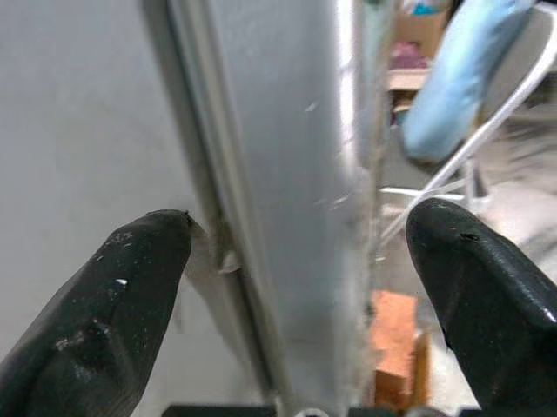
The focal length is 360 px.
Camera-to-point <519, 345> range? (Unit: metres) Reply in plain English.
The depth is 0.061 m.
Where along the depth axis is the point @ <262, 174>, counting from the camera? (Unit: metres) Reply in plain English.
Maybe 0.084 m.
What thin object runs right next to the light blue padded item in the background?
A thin white tube or bar runs next to the light blue padded item.
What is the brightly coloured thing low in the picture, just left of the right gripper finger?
an orange block-like object
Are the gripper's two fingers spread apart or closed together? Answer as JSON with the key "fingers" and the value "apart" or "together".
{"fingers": "apart"}
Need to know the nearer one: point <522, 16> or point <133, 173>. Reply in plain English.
I'd say point <133, 173>.
